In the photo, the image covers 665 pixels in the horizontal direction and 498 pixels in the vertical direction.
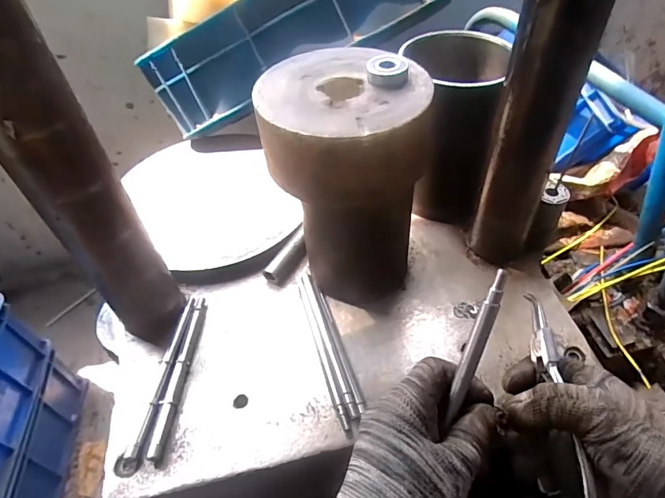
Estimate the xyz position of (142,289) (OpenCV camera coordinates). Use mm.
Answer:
(-180, 39, 434)

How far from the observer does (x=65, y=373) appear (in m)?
0.87

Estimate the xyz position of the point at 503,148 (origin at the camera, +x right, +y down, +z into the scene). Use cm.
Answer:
(16.4, -9.6, 41.3)

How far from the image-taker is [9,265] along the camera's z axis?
1094 mm

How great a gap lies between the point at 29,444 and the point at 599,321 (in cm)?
86.2

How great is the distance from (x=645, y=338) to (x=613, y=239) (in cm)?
16.7

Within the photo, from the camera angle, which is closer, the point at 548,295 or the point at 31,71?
the point at 31,71

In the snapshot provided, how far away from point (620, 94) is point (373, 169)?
1.278 ft

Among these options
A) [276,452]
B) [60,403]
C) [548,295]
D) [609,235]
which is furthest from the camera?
[60,403]

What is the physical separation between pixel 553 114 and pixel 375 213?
0.17 meters

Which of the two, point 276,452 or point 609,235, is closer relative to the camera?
point 276,452

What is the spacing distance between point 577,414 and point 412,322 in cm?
20.5

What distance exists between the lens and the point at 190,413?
0.42 m

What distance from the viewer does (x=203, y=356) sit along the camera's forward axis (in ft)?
1.49

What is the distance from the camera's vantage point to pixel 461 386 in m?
0.29

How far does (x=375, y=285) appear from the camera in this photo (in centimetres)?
47.3

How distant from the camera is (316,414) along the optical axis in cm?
40.4

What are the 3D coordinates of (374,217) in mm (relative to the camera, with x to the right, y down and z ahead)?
(39, -28, 402)

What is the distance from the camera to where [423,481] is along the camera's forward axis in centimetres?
25.6

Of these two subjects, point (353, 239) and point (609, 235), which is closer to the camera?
point (353, 239)

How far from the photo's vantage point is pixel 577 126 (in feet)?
2.15

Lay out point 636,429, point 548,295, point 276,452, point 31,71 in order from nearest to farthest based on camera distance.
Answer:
point 636,429 → point 31,71 → point 276,452 → point 548,295

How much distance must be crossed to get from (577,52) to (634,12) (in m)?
0.94
